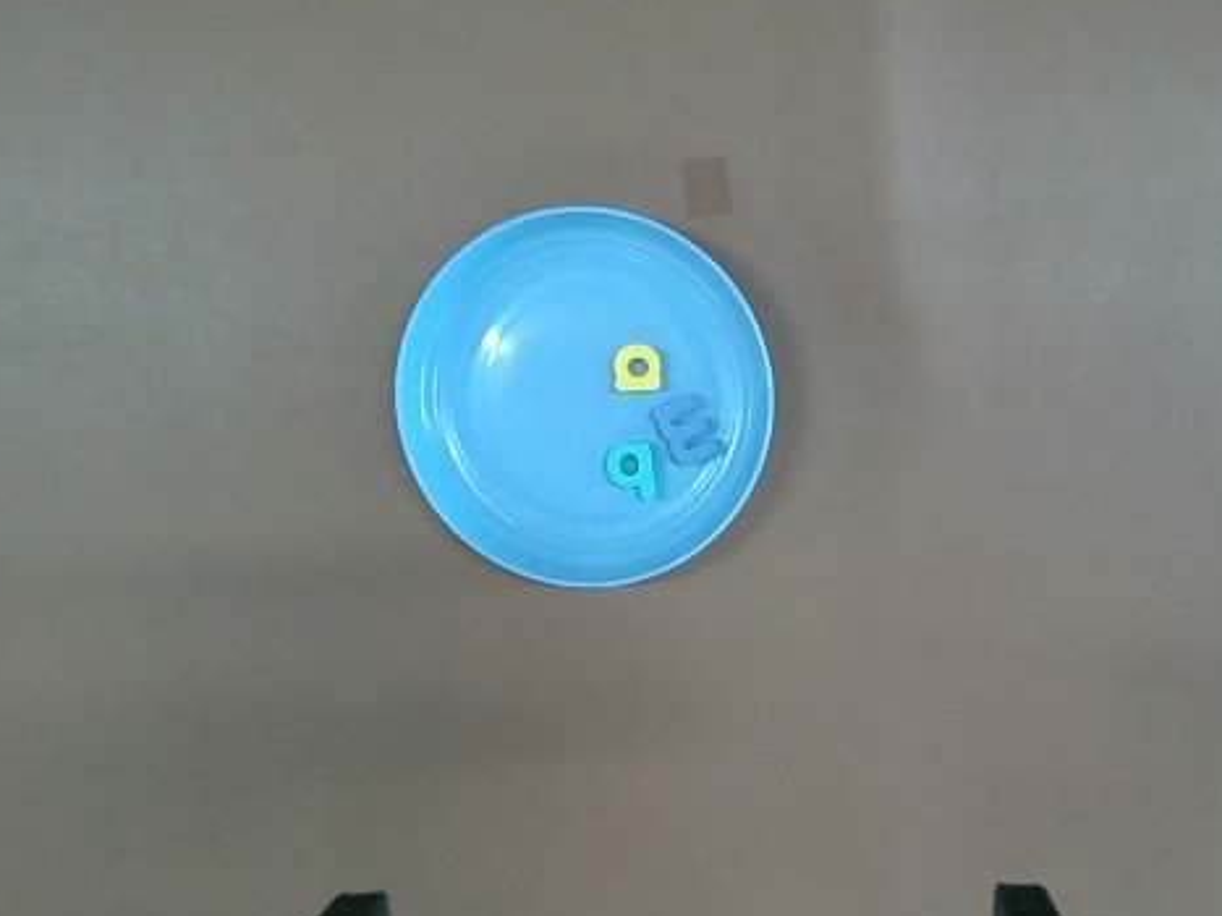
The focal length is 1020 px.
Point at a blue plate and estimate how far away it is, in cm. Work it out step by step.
Pixel: (587, 475)
Edge pixels: (396, 396), (773, 396)
Apparent size = 773 - 396 = 377 px
Real size ≈ 19.7 cm
Distance = focal length * real size / apparent size = 1020 * 19.7 / 377 = 53.3 cm
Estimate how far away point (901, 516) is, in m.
0.563
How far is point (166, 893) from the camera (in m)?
0.593
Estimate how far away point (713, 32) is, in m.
0.523
